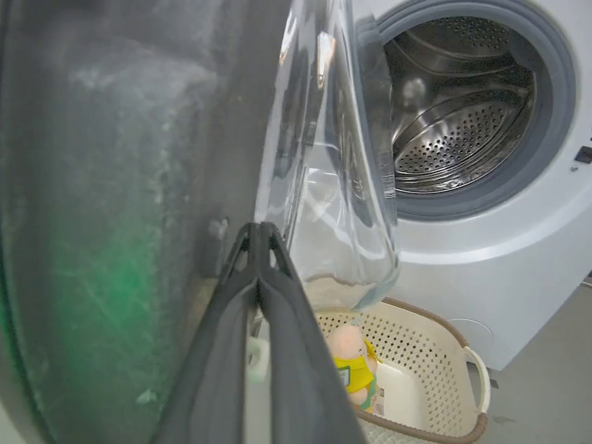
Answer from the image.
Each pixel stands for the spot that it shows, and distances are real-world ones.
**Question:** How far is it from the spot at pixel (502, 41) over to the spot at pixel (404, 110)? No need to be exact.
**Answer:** 15 cm

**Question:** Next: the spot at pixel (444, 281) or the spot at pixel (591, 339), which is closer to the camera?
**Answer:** the spot at pixel (444, 281)

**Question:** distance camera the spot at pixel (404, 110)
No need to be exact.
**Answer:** 49 cm

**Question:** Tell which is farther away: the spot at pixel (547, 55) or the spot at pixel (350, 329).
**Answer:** the spot at pixel (350, 329)

